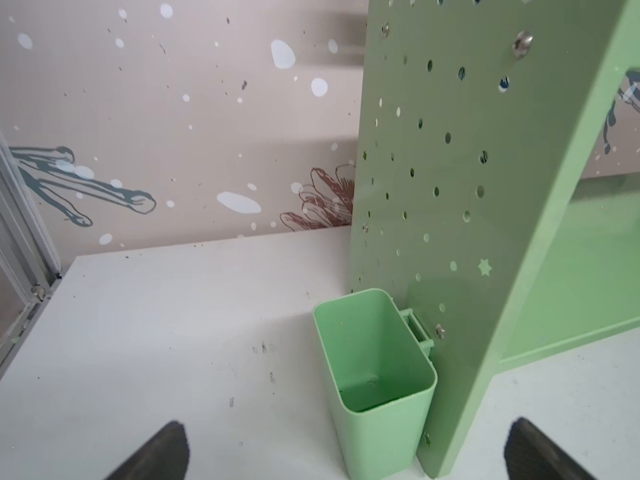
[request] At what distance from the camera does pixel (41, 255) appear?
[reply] 0.468 meters or so.
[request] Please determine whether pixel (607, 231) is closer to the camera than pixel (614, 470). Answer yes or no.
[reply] no
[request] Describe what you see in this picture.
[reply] A green open container sits on a white tabletop, attached to the side of a green shelf unit with a panel full of small holes. Behind the table is a pale pinkish-beige wall with white spots and blue-grey and reddish-brown drawings. Two dark, blurry gripper tips show at the bottom edge.
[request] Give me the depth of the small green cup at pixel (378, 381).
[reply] Estimated at 0.298 meters.
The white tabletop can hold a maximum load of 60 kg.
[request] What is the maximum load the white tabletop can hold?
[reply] 60 kg
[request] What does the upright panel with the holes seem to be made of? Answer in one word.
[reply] Metal
